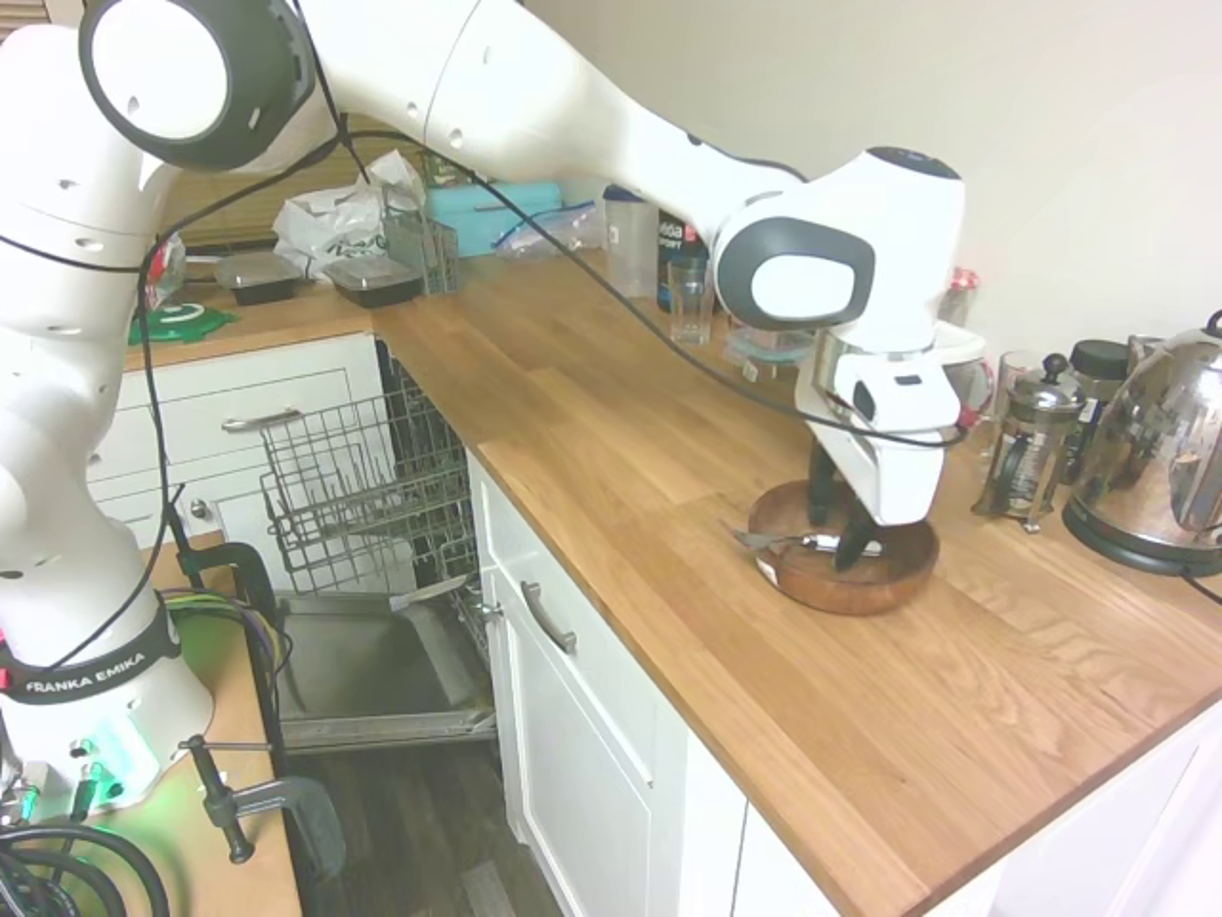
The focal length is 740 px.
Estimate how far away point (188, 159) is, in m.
0.42
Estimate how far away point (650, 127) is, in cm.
57.1
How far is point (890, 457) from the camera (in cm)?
53.7
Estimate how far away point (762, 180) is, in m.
0.57
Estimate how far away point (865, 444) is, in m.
0.59
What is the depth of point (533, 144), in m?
0.48
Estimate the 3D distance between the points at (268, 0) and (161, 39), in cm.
6.3
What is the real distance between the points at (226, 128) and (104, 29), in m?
0.07
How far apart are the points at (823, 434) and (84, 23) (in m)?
0.58
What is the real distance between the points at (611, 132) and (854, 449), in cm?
31.1
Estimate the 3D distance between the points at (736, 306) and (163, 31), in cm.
37.3
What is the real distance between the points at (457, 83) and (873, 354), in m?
0.34
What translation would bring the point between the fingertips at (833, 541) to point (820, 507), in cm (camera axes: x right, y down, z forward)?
-0.8, -3.1, 1.7
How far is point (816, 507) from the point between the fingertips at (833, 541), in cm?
3.7
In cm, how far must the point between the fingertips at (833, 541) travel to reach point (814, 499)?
4.3
